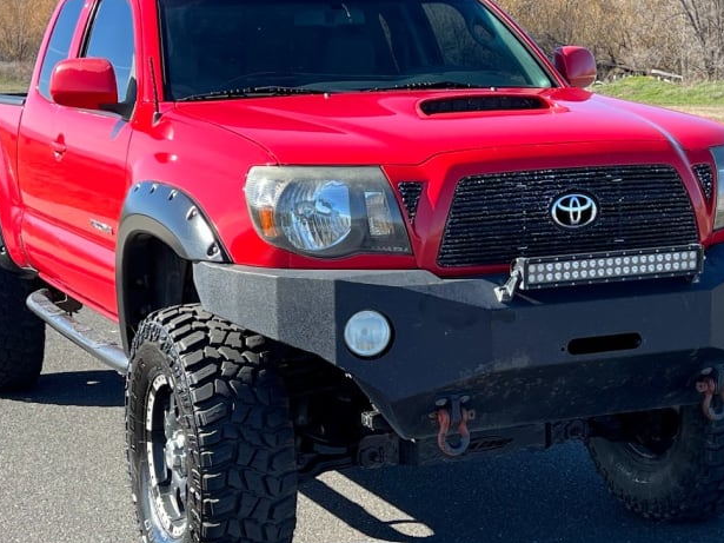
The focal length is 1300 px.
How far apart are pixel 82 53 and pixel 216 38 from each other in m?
1.03

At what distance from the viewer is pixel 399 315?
3465 mm

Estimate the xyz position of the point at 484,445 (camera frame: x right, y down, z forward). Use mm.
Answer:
(373, 531, 3964)

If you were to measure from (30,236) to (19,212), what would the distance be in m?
0.21

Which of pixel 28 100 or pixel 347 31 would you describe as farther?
pixel 28 100

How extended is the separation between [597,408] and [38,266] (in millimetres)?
2948

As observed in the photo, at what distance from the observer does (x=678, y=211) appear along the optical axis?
3.85 meters

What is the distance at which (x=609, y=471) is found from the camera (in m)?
4.80

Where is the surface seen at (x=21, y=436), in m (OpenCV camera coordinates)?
(-1.51, 0.73, 5.80)

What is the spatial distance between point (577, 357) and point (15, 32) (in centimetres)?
6277

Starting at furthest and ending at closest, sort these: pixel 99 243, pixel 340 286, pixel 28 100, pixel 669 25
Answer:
pixel 669 25
pixel 28 100
pixel 99 243
pixel 340 286

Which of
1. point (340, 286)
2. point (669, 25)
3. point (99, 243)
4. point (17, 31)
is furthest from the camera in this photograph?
point (17, 31)

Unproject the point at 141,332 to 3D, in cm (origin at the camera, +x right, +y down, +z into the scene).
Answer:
(-69, 19, 406)

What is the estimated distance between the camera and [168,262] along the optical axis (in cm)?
448

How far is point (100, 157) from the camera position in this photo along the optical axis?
15.6 feet

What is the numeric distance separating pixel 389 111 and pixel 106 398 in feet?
9.58

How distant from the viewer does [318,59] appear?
4.83 metres

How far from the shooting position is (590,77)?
5.32m

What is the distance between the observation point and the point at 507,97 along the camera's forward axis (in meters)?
4.27

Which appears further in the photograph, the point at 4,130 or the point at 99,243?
the point at 4,130

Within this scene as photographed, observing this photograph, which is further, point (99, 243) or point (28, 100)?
point (28, 100)

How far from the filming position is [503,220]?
3.64 metres

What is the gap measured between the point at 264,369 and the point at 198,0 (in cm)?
179
